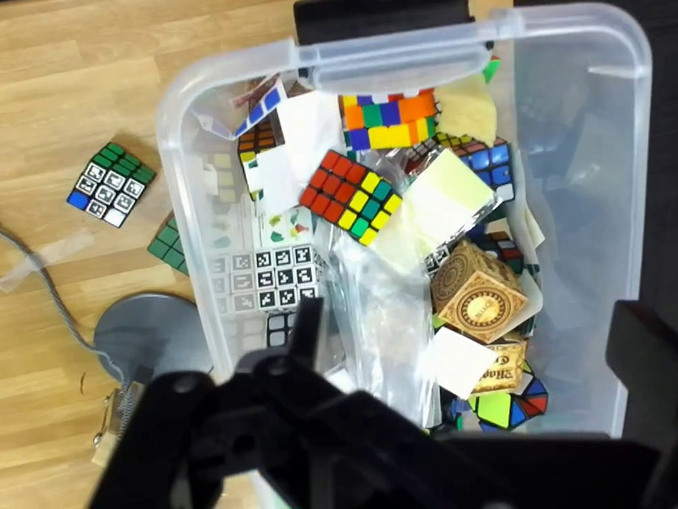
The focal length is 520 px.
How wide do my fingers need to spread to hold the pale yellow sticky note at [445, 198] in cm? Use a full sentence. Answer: The pale yellow sticky note at [445, 198] has a width of 6.0cm.
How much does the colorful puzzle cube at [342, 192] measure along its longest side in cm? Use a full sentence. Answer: The real-world length of the colorful puzzle cube at [342, 192] comes to approximately 7.4cm.
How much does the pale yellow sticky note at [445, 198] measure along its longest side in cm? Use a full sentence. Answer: Taking its longest dimension, the pale yellow sticky note at [445, 198] measures about 11.0cm.
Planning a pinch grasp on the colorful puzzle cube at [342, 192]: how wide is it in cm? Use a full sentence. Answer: The physical width of the colorful puzzle cube at [342, 192] comes out to 5.1cm.
